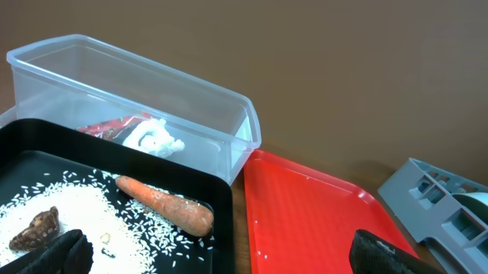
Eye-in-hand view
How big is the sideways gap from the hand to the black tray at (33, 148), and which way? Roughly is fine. I'd say 231 mm to the left.
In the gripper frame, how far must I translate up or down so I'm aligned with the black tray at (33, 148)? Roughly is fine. Go 74 mm down.
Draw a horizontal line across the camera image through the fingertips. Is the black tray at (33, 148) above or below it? In the camera image, the black tray at (33, 148) is above the fingertips.
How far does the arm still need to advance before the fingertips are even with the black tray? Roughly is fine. I'd say 227 mm.
